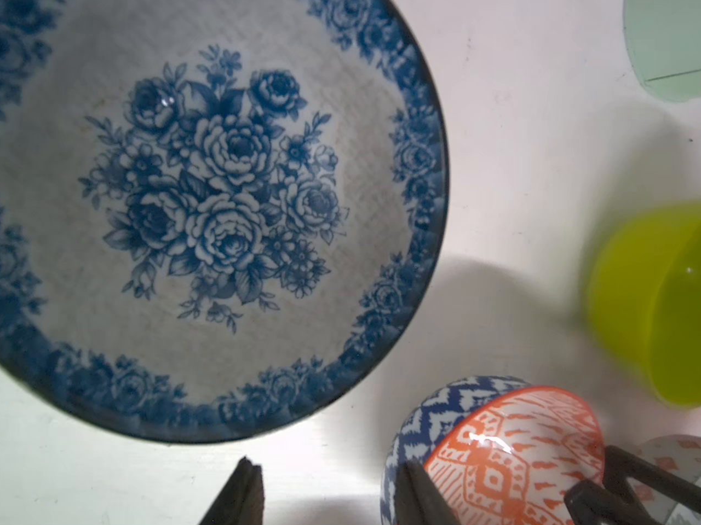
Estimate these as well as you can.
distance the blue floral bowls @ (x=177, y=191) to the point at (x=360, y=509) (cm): 18.8
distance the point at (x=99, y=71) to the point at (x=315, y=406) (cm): 9.9
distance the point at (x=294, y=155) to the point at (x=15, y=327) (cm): 8.6
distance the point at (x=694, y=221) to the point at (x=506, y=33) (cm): 12.5
